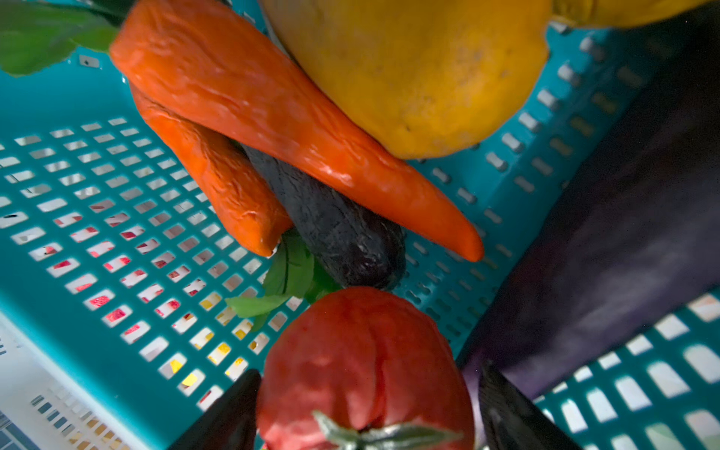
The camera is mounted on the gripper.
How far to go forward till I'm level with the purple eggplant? 0.2 inches.
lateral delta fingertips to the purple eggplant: Right 2.9 inches.
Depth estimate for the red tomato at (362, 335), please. 3.1 inches.
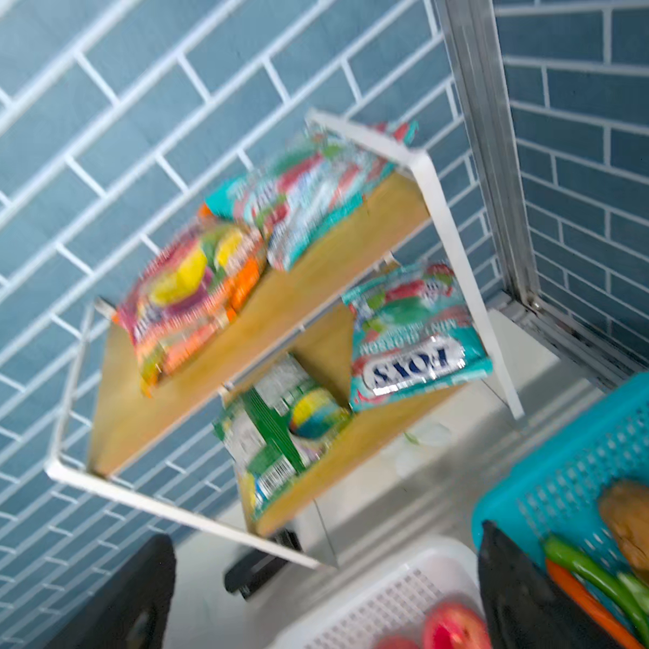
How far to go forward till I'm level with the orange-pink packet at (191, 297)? 7.4 inches.
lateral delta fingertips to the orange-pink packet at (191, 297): Left 3.5 inches.
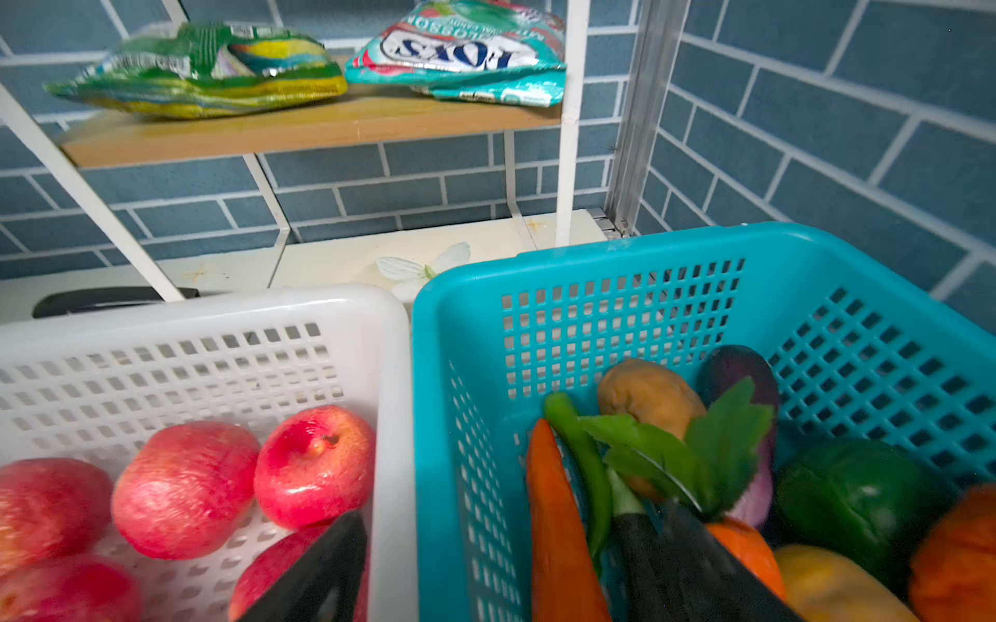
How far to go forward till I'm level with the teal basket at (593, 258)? 5.6 inches.
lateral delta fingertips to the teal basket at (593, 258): Right 2.2 inches.
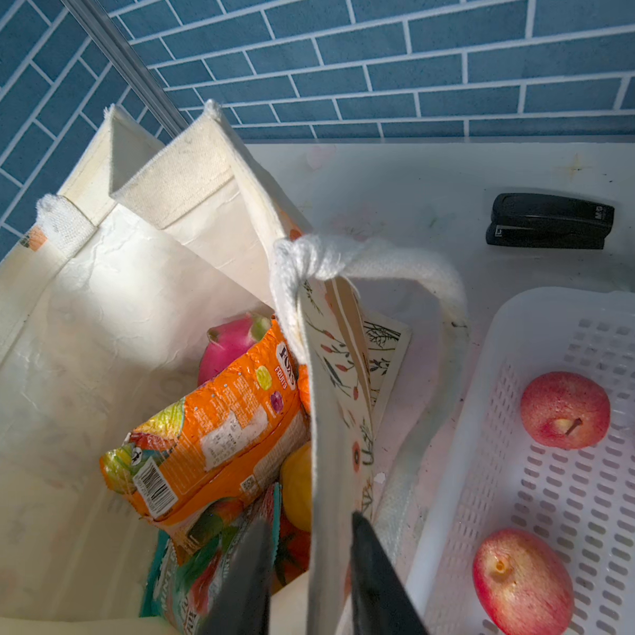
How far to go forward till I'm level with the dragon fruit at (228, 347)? 7.4 inches.
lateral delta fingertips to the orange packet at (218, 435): Left 2.0 inches.
